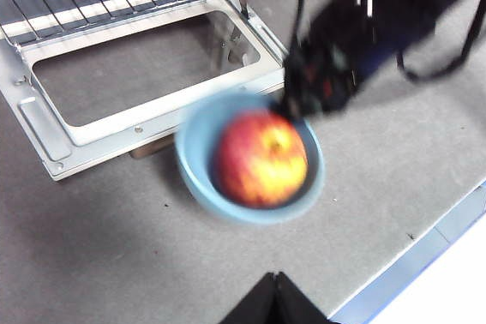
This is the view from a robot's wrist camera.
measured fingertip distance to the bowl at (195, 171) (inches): 8.3
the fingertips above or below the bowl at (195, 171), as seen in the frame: below
